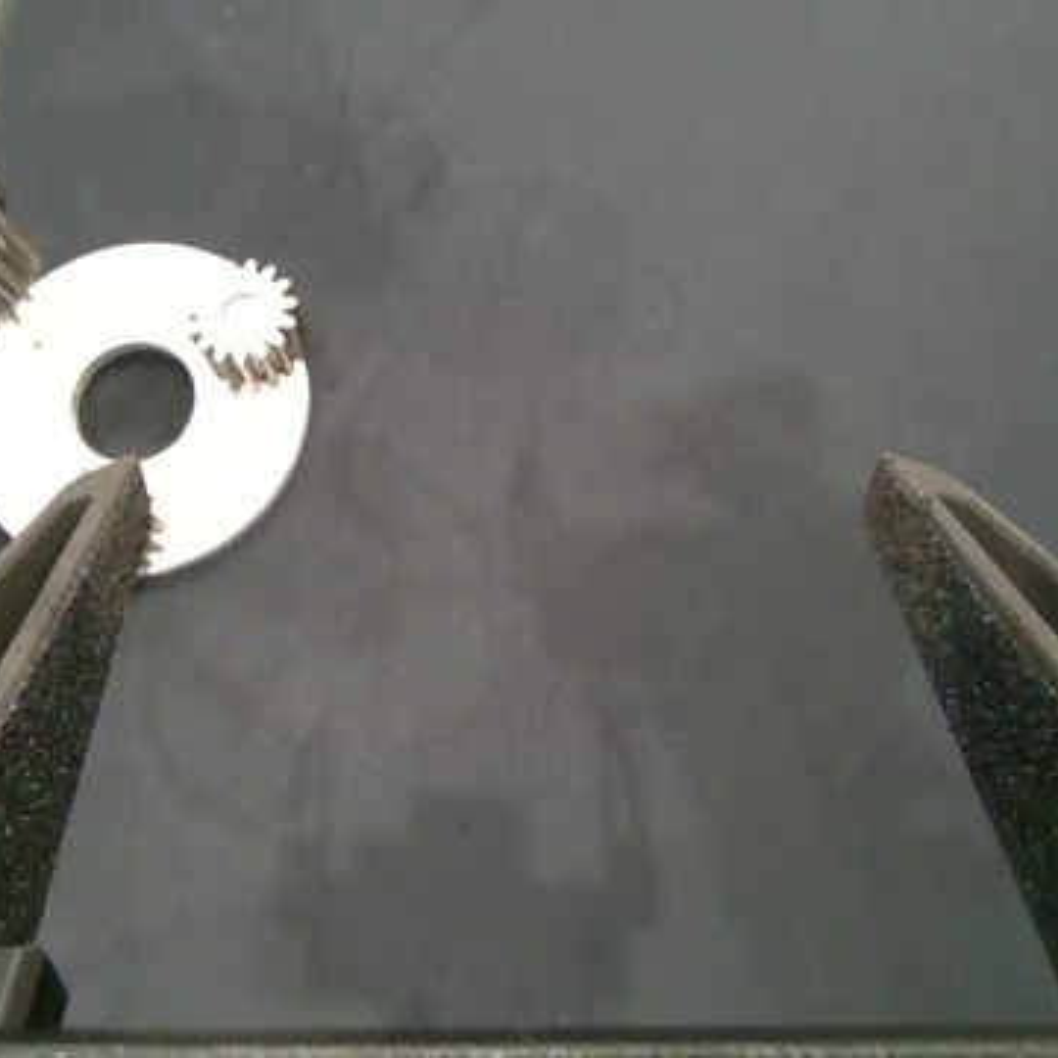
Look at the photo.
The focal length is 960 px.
Operator: Judging by the image, how wide do you think the gear at column 245, row 333 is? Tell me briefly.
Robot: The width of the gear at column 245, row 333 is 0.042 m.
